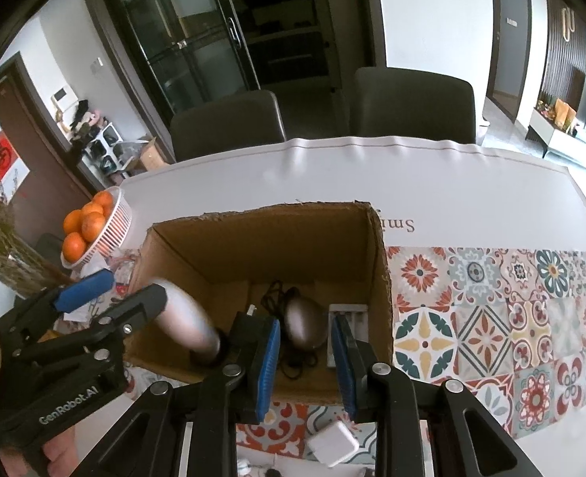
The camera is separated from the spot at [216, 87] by 1.29 m.
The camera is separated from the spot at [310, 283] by 0.31 m.
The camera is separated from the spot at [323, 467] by 0.18 m.
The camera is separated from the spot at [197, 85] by 1.28 m.
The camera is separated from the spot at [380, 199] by 0.39 m.
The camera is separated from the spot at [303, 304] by 0.26 m.
